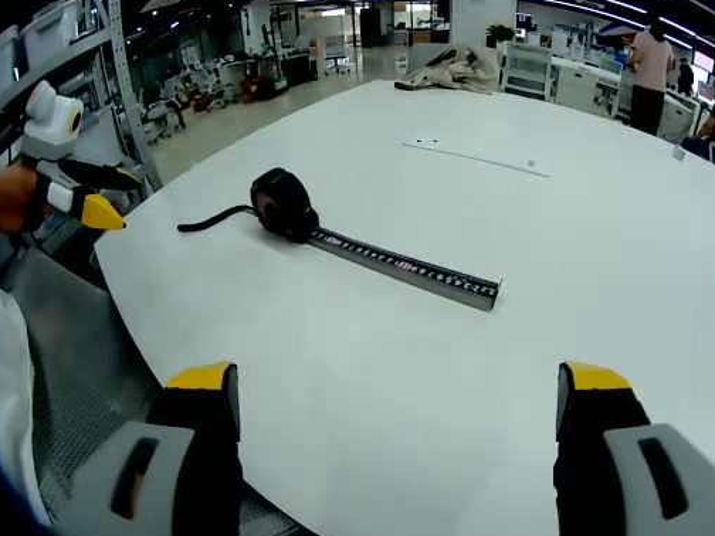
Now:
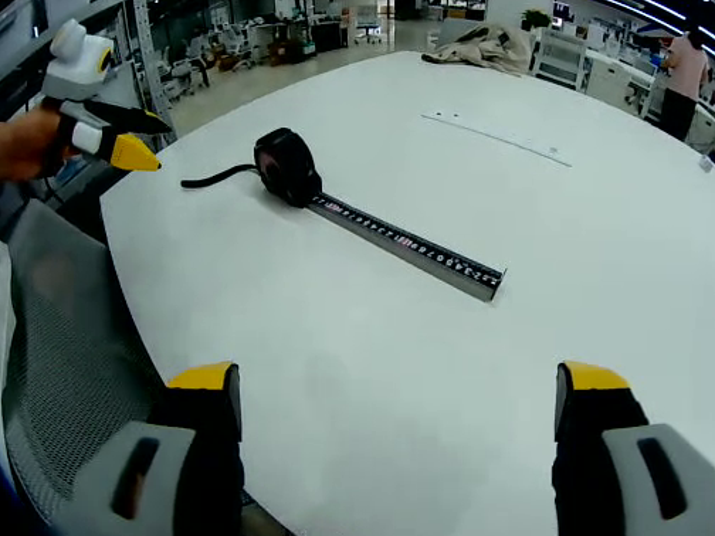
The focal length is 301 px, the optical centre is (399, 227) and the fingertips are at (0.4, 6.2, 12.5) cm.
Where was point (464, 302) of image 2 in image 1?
[464, 315]
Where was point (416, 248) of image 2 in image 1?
[416, 271]
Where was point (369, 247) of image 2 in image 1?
[371, 274]
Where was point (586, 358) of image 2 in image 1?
[586, 358]
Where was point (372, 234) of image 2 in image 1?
[373, 262]
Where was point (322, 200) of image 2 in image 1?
[321, 235]
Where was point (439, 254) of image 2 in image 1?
[438, 273]
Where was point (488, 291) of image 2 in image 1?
[487, 302]
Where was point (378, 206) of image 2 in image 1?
[373, 234]
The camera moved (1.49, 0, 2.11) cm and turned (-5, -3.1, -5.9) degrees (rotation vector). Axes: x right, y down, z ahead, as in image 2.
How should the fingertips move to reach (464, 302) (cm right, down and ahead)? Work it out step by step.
In image 1: (464, 315)
Lens distortion: small
Corrected for the turn = (464, 315) rotated by (5, 3.1, 5.9) degrees = (472, 295)
Shift in x = 472 - 464 = 8 px, too small to triangulate
Depth ≈ 26.4 cm
Right of the camera ≈ 6.0 cm
Down from the camera ≈ 6.9 cm
From the fingertips = (right, down, depth) - fingertips = (6.0, 6.9, 26.4) - (0.4, 6.2, 12.5) = (5.6, 0.7, 13.9) cm
Would the fingertips close on that exact spot? no
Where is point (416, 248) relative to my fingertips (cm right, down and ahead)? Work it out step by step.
In image 1: (416, 271)
Lens distortion: small
Corrected for the turn = (416, 271) rotated by (5, 3.1, 5.9) degrees = (429, 247)
Shift in x = 429 - 416 = 13 px
Pixels from centre = 429 - 399 = 30 px
Depth = (focal length × move right - pixels from centre × move ahead) / shift = (301 × 1.49 - 30 × 2.11) / 13 = (448.49 - 63.3) / 13 = 385.19 / 13 = 29.6 cm
Right of the camera = (x - centre x) × depth / focal length = (416 - 399) × 29.6 / 301 = 1.7 cm
Down from the camera = (y - centre y) × depth / focal length = (248 - 227) × 29.6 / 301 = 2.1 cm
From the fingertips = (right, down, depth) - fingertips = (1.7, 2.1, 29.6) - (0.4, 6.2, 12.5) = (1.3, -4.1, 17.1) cm
Would the fingertips close on that exact spot? no
